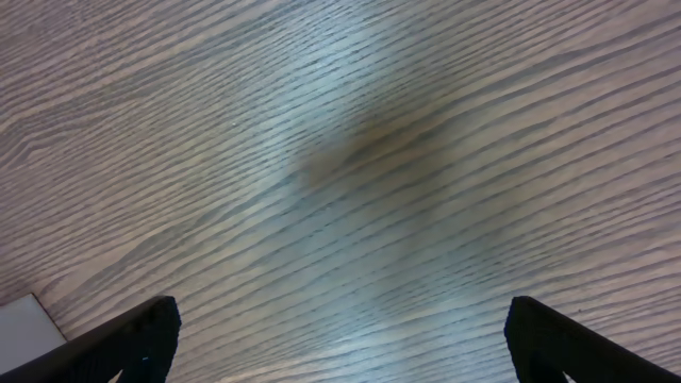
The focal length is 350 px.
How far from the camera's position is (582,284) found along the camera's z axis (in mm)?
217

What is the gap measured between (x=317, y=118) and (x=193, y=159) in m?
0.083

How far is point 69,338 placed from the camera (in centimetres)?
25.9

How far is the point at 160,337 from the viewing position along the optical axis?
0.087m

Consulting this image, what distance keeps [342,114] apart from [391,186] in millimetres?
52

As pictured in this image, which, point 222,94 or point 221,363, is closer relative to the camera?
point 222,94

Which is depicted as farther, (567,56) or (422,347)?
(422,347)

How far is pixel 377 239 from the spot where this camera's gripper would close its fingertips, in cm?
12.8

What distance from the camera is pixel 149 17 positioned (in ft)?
0.644

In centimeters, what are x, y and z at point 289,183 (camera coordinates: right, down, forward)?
(-2.9, -0.4, 21.5)

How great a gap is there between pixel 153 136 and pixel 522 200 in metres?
0.230

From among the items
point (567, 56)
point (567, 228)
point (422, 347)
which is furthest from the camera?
point (422, 347)

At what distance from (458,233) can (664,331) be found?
15.0cm

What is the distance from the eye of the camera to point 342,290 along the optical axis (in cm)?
23.1

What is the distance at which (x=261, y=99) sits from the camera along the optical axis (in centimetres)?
20.3

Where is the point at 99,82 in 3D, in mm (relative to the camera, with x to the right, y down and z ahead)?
(-145, -65, 208)

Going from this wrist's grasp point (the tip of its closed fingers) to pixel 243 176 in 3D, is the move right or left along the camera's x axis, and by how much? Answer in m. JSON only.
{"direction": "left", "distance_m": 0.059}

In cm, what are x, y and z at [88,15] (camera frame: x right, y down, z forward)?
(-14.4, -10.2, 19.9)

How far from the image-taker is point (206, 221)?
0.740ft

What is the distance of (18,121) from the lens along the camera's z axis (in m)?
0.218

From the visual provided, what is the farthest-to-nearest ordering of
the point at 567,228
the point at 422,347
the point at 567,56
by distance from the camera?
the point at 422,347 > the point at 567,228 > the point at 567,56

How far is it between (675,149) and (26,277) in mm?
428

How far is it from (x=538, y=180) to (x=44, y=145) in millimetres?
310

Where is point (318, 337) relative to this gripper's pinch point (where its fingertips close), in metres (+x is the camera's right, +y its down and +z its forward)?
(-0.013, 0.069, 0.147)

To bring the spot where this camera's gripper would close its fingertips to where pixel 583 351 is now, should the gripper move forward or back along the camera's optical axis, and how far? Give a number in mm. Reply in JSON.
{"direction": "back", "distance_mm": 30}

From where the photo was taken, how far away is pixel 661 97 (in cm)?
18.7

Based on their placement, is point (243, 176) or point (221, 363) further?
point (221, 363)
